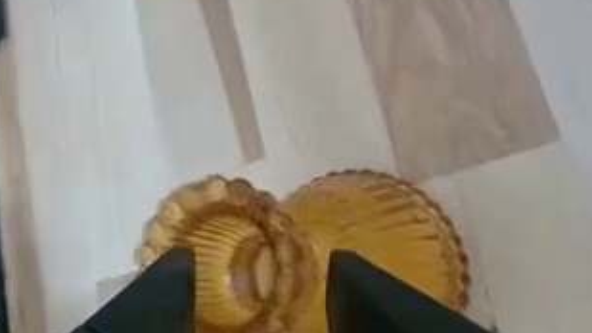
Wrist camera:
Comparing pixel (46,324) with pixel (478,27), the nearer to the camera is pixel (478,27).
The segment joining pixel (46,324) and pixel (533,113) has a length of 20.1 cm.
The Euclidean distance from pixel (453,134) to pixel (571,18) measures 4.6 cm.
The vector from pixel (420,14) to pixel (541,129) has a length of 5.2 cm.
